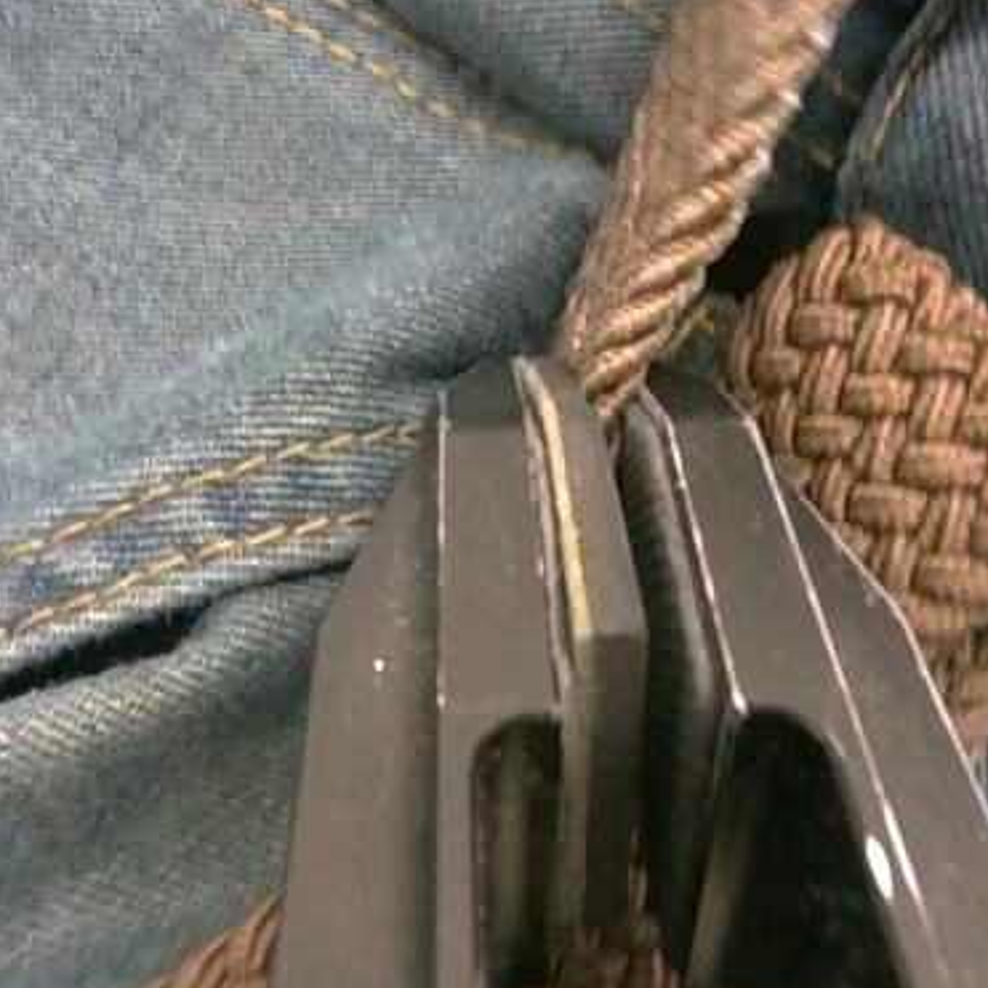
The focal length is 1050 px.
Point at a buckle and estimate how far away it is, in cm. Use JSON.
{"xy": [611, 693], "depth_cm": 6.1}
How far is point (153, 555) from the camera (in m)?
0.084
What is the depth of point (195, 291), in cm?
10.2
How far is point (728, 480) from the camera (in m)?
0.069
